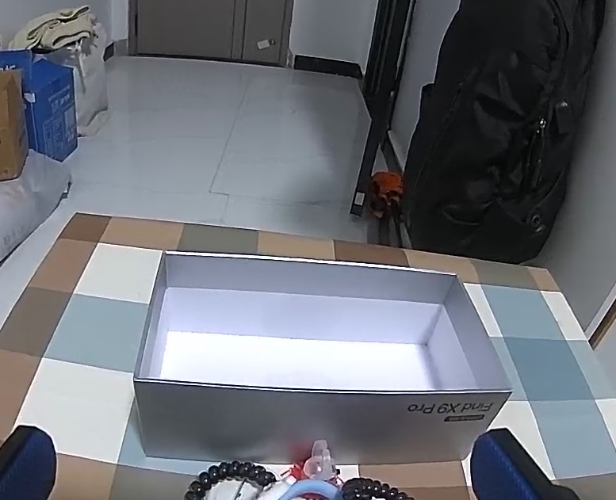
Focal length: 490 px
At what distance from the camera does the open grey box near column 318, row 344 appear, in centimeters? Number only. 31.5
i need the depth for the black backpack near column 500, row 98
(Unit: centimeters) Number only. 50.6
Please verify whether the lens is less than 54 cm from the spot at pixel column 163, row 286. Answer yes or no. yes
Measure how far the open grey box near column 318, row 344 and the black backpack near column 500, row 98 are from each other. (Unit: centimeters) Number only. 36.9
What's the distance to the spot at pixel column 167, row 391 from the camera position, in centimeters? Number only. 19.9
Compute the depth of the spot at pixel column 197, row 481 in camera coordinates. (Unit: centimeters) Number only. 21.5
